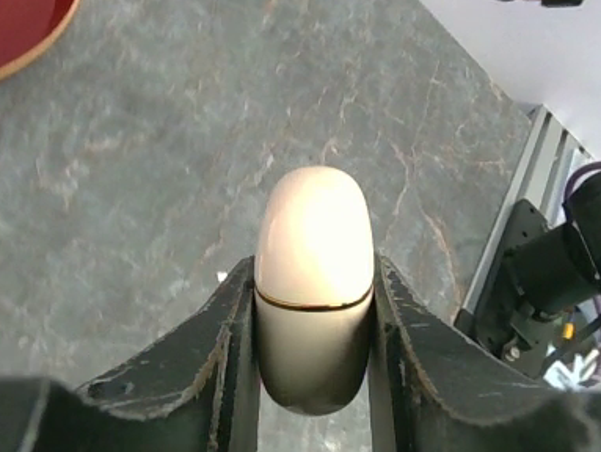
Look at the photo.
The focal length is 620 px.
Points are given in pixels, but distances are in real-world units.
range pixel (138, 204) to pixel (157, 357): 27 cm
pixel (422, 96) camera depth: 58 cm
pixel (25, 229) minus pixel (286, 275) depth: 19 cm
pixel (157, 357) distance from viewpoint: 9 cm
